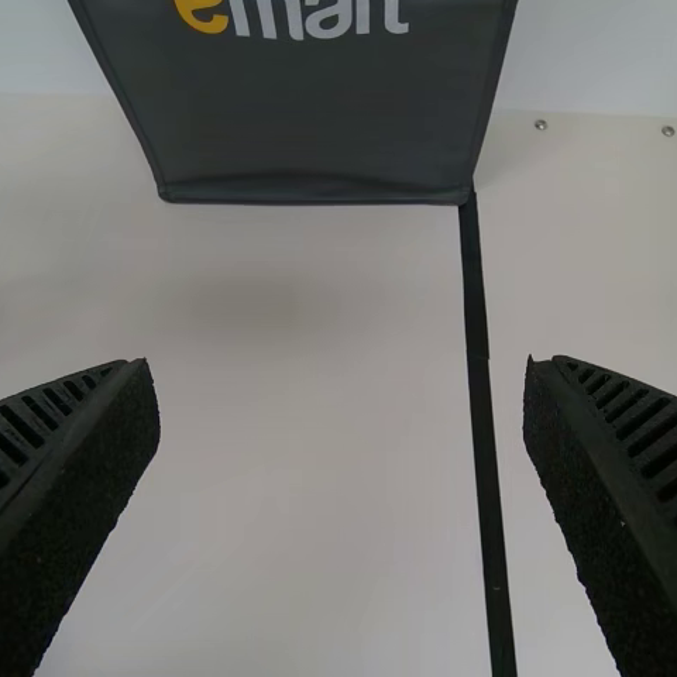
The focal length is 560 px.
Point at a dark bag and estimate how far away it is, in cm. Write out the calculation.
Location: (299, 102)
Edge pixels: (120, 102), (491, 102)
Span in the image = 491 - 120 = 371 px
Real span ≈ 28.9 cm
Distance = focal length × real span / span in the image = 560 × 28.9 / 371 = 43.6 cm
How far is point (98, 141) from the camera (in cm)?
55.4
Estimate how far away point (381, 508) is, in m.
0.42
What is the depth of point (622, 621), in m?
0.07
